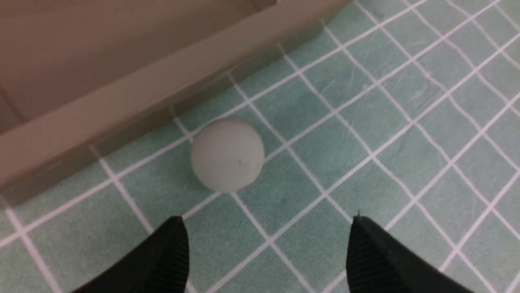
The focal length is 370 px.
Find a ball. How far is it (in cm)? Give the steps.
Pixel: (228, 155)
Endpoints: (194, 174), (259, 135)
Size in the image = √((259 - 194)² + (174 - 135)²) = 76 px
Actual size ≈ 4.0 cm
Depth = focal length · actual size / size in the image = 370 · 4.0 / 76 = 19.5 cm
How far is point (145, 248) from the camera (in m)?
0.09
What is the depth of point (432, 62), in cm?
30.7
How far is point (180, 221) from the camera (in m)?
0.11
